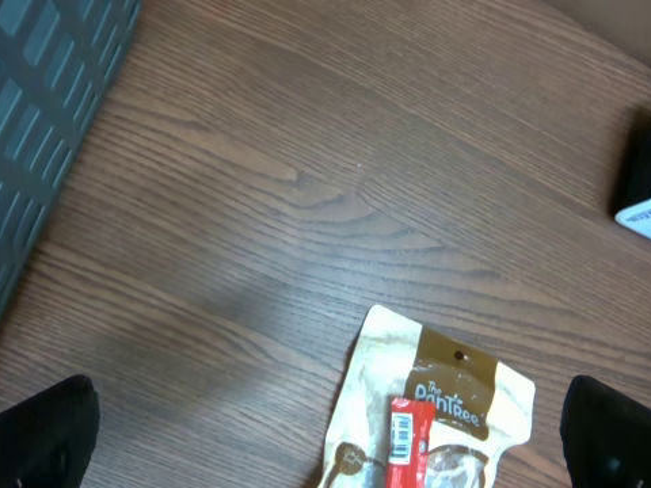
Compared with the fingertips, the packet at (x=410, y=363) sits off to the side by 0.064 meters to the right.
Seen from the camera, the packet at (x=410, y=363) lies at a depth of 0.324 meters.
